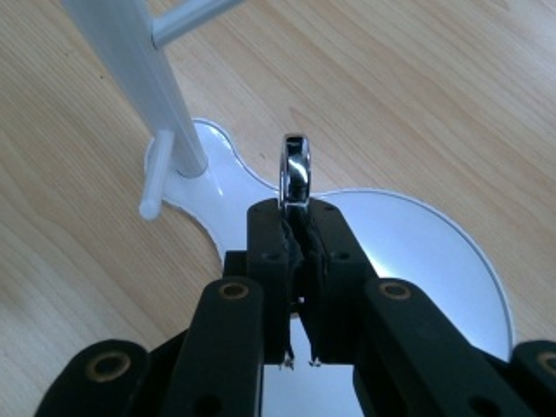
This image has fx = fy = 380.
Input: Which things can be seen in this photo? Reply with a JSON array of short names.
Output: ["black gripper", "shiny metal ring", "white stand with pegs", "light wood-grain surface"]
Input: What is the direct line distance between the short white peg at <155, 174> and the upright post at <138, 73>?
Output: Roughly 3.8 centimeters in a straight line.
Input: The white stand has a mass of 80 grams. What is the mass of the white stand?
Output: The white stand has a mass of 80 grams.
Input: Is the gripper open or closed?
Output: The gripper is closed on an object.
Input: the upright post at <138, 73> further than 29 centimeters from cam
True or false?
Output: False
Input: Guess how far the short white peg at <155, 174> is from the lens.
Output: Close to 14.1 centimeters.
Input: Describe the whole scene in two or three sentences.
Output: A black two-fingered gripper reaches in from the bottom of the view, holding a shiny silver ring between its fingertips. Beyond it is a white stand with a rounded base, a post and pegs sticking out from the post. Everything is set against a light wood-grain surface.
